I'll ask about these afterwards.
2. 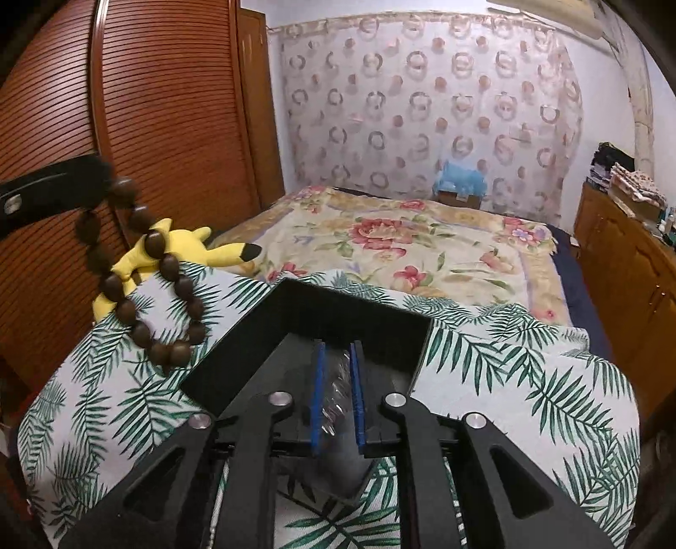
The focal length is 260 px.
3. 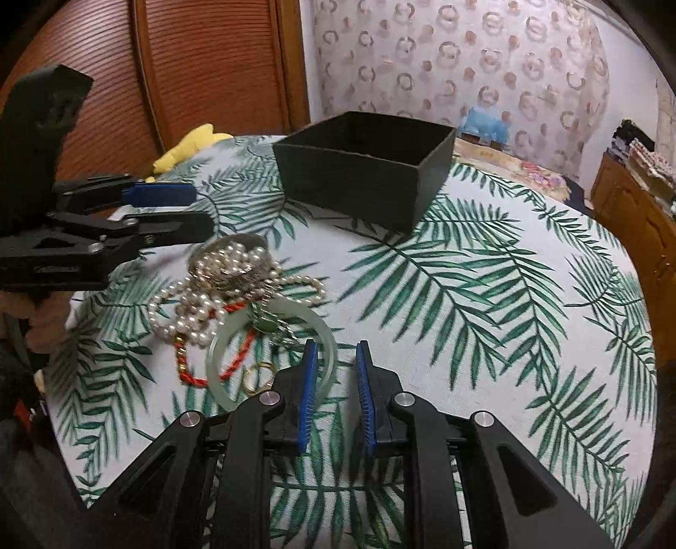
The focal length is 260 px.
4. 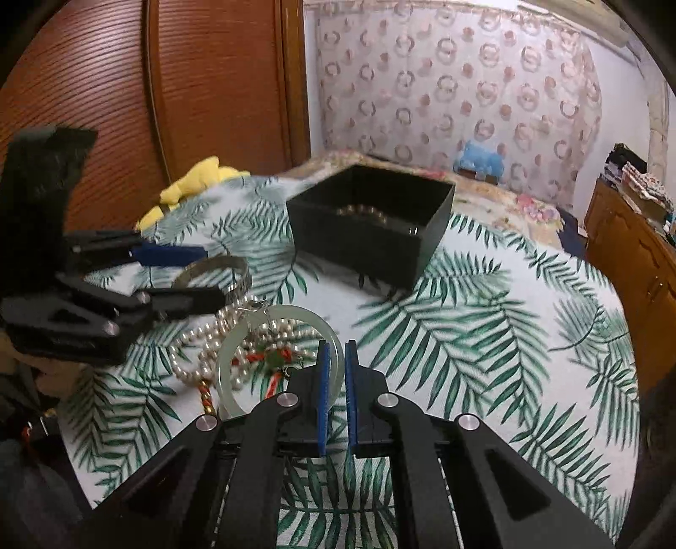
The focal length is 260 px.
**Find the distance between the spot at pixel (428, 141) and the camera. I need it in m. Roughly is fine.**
1.72 m

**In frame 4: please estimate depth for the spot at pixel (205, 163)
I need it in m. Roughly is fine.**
0.65 m

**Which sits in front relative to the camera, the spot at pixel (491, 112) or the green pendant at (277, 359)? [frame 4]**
the green pendant at (277, 359)

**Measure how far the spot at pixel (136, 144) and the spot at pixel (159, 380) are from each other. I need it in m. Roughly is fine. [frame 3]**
0.97 m

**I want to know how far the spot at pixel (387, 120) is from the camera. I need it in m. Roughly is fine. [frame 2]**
1.59 m

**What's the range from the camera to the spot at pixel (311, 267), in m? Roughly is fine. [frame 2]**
0.84 m

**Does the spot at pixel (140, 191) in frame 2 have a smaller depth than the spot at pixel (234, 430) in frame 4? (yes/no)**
no

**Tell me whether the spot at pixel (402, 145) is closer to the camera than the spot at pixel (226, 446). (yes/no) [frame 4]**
no

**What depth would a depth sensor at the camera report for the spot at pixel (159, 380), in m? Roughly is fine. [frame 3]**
0.13 m

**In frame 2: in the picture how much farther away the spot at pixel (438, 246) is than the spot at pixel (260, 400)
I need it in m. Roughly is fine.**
0.83 m

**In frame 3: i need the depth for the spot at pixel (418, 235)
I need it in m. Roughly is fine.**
0.19 m

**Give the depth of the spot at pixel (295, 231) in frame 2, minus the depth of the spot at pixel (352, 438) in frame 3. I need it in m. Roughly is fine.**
0.95 m

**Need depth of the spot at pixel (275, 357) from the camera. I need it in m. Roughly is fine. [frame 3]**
0.13 m

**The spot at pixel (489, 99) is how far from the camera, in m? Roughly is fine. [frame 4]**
1.26 m

